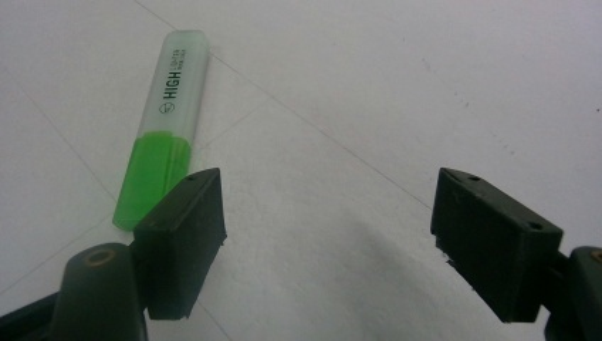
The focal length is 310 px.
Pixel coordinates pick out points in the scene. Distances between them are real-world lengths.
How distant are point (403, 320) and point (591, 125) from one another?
0.153 metres

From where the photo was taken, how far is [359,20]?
0.210m

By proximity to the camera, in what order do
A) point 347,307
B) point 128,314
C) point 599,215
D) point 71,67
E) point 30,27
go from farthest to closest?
point 30,27 > point 71,67 > point 599,215 > point 347,307 > point 128,314

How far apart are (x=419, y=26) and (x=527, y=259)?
7.41 inches

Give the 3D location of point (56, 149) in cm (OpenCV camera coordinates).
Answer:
(-12.0, -1.0, 15.0)

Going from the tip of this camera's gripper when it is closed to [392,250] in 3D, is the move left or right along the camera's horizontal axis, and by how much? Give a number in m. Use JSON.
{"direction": "right", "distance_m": 0.029}

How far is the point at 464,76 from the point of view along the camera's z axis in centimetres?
18.4

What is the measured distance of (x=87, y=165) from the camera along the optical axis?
14.6 centimetres

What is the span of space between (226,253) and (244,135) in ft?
0.196

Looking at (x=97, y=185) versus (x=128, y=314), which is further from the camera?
(x=97, y=185)

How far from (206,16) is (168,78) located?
8.0cm

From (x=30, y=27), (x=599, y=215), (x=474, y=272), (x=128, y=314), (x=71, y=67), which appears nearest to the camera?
(x=128, y=314)

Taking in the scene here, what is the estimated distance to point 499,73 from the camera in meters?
0.187

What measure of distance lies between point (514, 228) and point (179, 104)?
140 mm

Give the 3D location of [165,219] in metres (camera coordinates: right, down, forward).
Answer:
(-0.030, 0.011, 0.068)

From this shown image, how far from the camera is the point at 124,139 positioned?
0.154 m

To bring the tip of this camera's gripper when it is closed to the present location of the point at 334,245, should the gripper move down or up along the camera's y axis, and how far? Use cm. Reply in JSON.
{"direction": "down", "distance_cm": 2.5}

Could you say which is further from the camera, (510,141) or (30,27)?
(30,27)

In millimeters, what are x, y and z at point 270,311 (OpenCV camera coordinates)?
(-11, 53, 114)

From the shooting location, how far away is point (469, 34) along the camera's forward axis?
206 millimetres

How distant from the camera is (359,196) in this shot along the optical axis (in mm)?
140

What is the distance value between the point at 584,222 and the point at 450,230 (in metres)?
0.097

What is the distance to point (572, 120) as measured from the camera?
0.553 feet

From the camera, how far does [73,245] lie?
0.414ft

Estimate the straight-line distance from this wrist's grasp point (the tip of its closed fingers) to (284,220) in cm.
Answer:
3.0

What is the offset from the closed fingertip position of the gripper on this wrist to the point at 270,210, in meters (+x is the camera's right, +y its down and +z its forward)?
(-0.022, 0.011, 0.023)

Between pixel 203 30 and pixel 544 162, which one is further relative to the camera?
pixel 203 30
